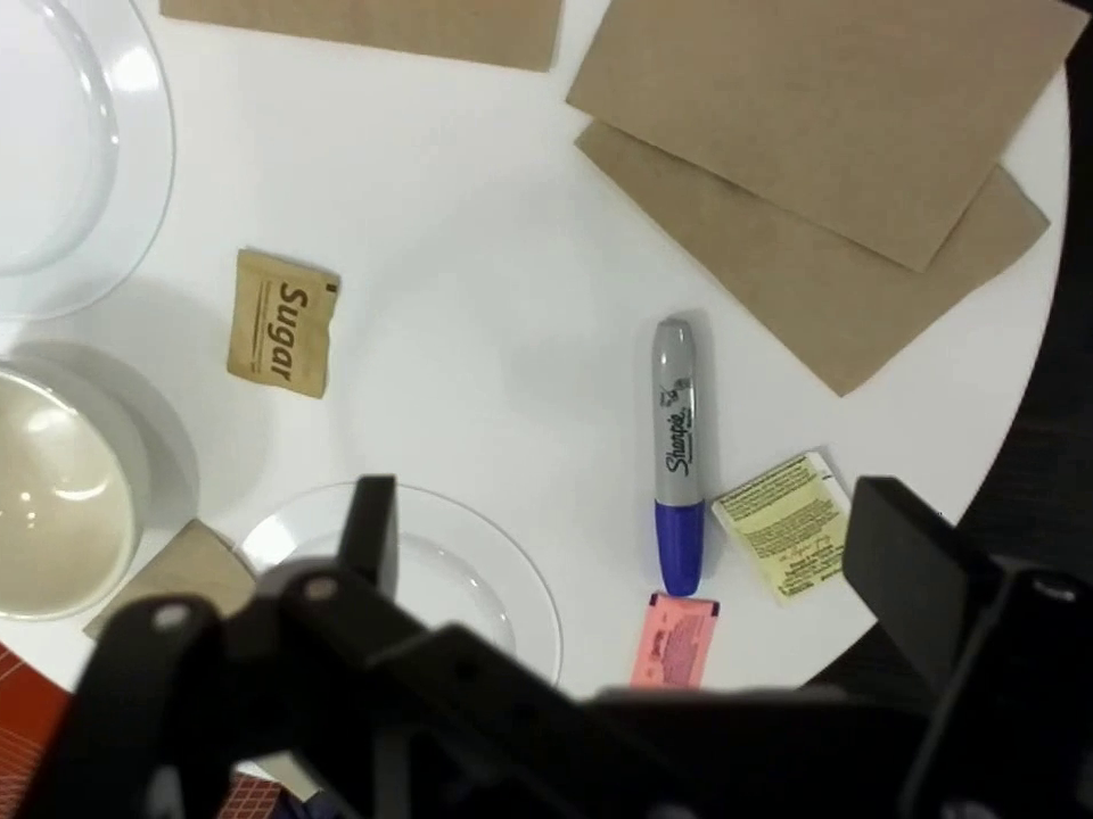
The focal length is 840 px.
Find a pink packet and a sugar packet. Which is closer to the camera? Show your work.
Pink packet: pixel (675, 643), depth ≈ 43.5 cm
Sugar packet: pixel (282, 325), depth ≈ 38.9 cm
Depths: 38.9 < 43.5
Closer: sugar packet
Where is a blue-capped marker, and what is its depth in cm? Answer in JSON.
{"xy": [678, 455], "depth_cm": 38.4}
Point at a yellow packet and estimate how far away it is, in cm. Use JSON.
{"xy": [787, 522], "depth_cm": 40.1}
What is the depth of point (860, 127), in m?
0.340
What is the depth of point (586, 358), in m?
0.385
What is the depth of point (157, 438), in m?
0.426
